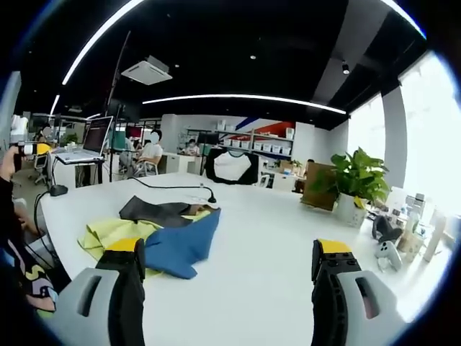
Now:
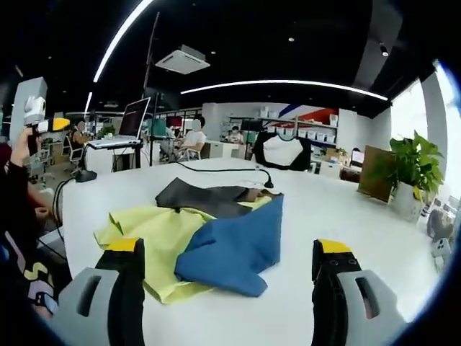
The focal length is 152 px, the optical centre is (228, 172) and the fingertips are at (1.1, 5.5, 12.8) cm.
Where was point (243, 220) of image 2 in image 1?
[184, 229]
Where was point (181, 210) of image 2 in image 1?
[139, 222]
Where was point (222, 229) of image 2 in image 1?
[166, 235]
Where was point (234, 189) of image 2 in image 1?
[179, 205]
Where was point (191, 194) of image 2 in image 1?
[146, 210]
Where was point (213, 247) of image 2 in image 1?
[159, 246]
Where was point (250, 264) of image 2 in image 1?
[185, 259]
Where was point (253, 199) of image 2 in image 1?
[195, 213]
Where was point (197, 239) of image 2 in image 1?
[149, 241]
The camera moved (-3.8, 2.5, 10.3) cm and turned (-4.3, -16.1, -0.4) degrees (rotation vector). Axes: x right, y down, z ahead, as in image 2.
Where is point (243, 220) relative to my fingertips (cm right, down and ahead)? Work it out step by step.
Same point in image 1: (184, 229)
Lens distortion: too large to triangulate
Depth by eye ≈ 27.3 cm
Right of the camera ≈ 2.6 cm
Down from the camera ≈ 9.0 cm
From the fingertips = (right, down, depth) - fingertips = (2.6, 9.0, 27.3) - (1.1, 5.5, 12.8) = (1.5, 3.5, 14.5) cm
Between the fingers? no
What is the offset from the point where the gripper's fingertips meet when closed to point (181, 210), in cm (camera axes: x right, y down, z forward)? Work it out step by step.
Same point in image 1: (139, 222)
Lens distortion: too large to triangulate
Depth by eye ≈ 27.3 cm
Right of the camera ≈ -8.9 cm
Down from the camera ≈ 7.3 cm
From the fingertips = (right, down, depth) - fingertips = (-8.9, 7.3, 27.3) - (1.1, 5.5, 12.8) = (-10.0, 1.8, 14.5) cm
Between the fingers? no
